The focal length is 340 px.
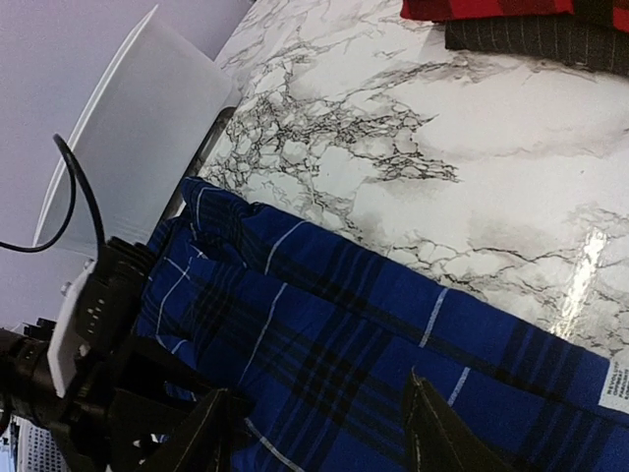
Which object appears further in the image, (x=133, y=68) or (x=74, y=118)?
(x=74, y=118)

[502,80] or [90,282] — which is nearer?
[90,282]

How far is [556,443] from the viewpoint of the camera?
0.095m

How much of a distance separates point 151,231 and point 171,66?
218 millimetres

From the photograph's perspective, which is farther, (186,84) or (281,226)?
(186,84)

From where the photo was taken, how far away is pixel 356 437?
152mm

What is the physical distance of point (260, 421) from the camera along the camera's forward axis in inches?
7.28

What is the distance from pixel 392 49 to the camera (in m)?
0.275

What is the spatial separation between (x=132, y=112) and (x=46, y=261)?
453mm

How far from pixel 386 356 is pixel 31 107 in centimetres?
69.5

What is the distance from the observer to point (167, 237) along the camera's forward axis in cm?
36.6

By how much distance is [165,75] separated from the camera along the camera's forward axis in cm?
34.4

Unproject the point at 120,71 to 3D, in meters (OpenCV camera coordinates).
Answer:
(-0.203, -0.176, 0.302)

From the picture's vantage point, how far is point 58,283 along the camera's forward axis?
59.2cm

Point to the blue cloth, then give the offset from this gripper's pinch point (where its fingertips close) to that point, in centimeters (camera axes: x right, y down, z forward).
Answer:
(344, 324), offset (2.1, 0.1, 9.6)

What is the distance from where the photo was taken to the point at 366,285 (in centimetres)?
19.8

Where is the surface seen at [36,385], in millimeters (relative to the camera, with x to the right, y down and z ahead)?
(-156, 88, 138)

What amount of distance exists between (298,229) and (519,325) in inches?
6.28
